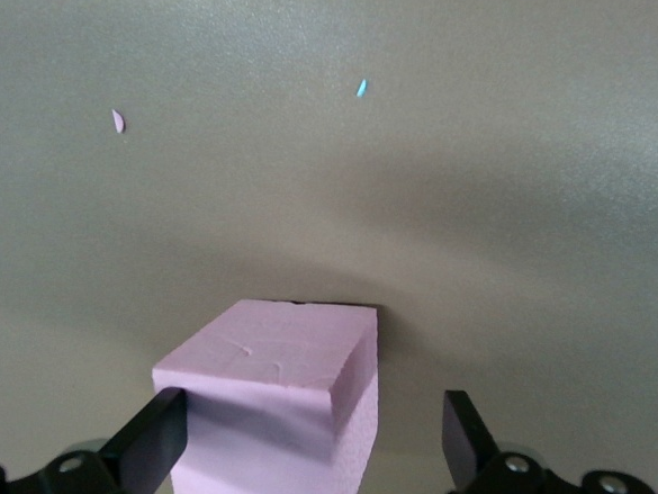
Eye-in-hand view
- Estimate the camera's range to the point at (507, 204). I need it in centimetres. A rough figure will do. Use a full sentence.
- Measured from the camera, the point at (507, 204) is 16 centimetres away.
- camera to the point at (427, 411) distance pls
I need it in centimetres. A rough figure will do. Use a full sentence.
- From where the picture was taken, the point at (427, 411) is about 20 centimetres away.
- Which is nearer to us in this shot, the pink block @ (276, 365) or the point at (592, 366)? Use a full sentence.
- Of the pink block @ (276, 365) and the point at (592, 366), the lower depth value goes to the pink block @ (276, 365).
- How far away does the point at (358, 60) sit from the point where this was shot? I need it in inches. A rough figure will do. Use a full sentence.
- The distance between the lens and the point at (358, 60) is 6 inches.
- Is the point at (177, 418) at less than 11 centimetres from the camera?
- Nope.
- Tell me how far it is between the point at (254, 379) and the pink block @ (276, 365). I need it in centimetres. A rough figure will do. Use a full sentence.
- A string stretched from the point at (254, 379) to the pink block @ (276, 365) would measure 1 centimetre.
